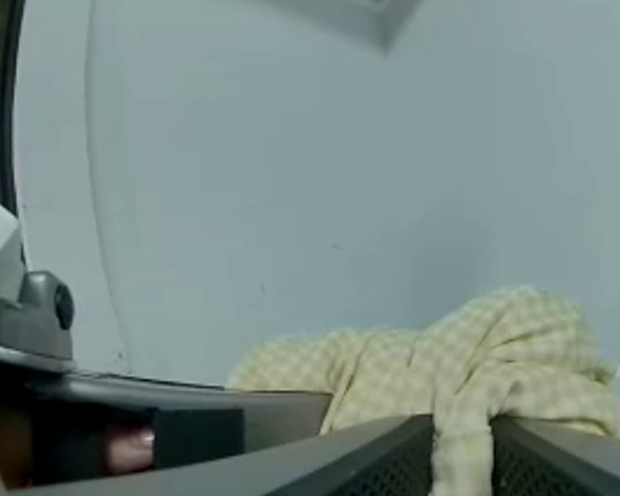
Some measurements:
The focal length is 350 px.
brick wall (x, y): not found
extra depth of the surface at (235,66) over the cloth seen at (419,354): 0.692 m
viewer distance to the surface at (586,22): 0.650 m
